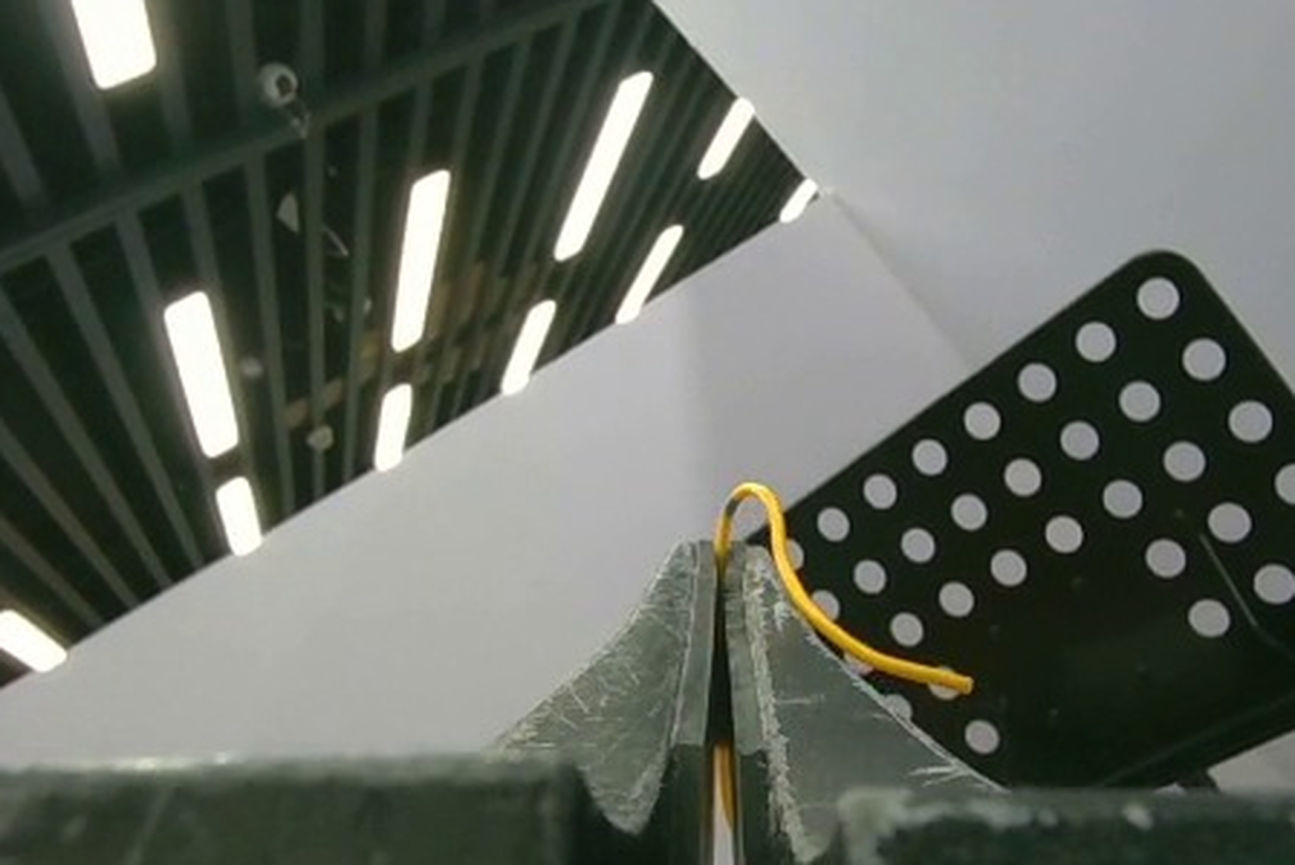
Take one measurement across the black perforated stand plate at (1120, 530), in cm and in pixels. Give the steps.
Actual size ~ 26.8 cm
Edges: (975, 377), (1242, 748)
Size in pixels = sqrt((1242 - 975)**2 + (748 - 377)**2) = 457 px
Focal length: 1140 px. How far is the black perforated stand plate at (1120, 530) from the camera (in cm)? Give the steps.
Distance from the camera = focal length * actual size / size in pixels = 1140 * 26.8 / 457 = 66.9 cm
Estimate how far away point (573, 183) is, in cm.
445.4
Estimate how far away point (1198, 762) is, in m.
0.674
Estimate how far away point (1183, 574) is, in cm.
66.9
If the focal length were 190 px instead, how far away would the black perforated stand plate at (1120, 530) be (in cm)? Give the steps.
Distance from the camera = focal length * actual size / size in pixels = 190 * 26.8 / 457 = 11.1 cm
